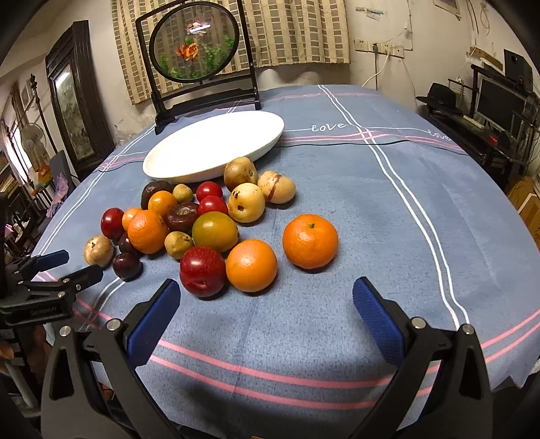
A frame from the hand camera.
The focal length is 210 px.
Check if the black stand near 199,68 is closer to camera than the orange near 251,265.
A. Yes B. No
B. No
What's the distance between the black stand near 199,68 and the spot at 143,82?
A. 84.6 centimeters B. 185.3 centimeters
A. 84.6 centimeters
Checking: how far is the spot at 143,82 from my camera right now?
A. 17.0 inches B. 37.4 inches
B. 37.4 inches
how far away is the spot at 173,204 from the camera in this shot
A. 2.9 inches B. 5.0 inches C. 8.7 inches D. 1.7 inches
C. 8.7 inches
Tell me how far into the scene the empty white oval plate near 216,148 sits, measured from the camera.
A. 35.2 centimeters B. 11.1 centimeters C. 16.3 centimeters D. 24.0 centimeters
A. 35.2 centimeters
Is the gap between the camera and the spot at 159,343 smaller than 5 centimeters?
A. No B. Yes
A. No
